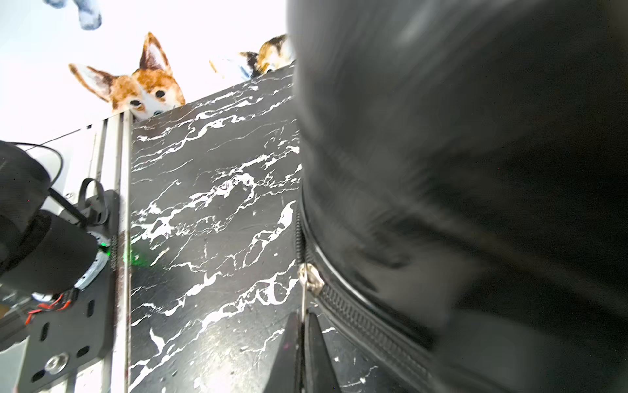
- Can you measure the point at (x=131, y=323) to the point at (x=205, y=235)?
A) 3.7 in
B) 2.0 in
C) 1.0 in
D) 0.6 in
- A)
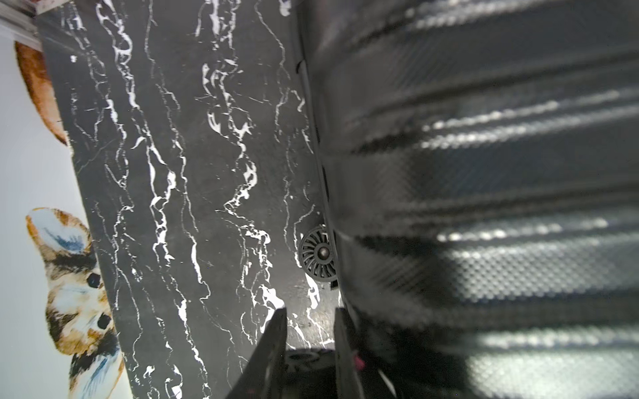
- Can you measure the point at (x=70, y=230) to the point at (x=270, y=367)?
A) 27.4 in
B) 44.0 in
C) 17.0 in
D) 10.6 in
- C)
